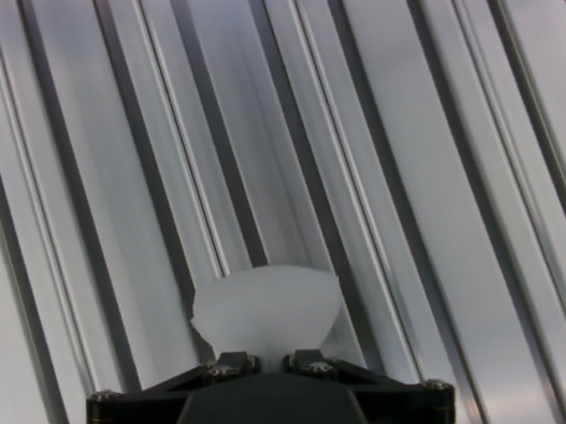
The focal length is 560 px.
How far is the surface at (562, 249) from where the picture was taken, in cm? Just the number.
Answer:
28.6
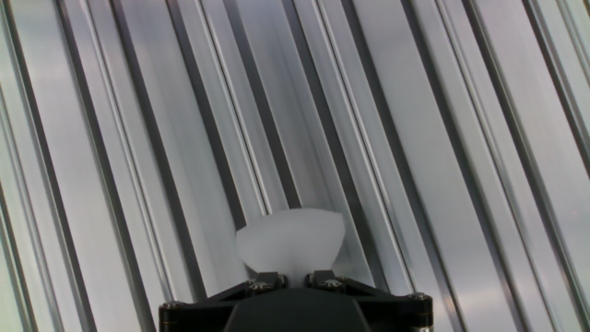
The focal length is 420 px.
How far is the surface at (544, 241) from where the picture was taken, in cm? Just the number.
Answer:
28.0
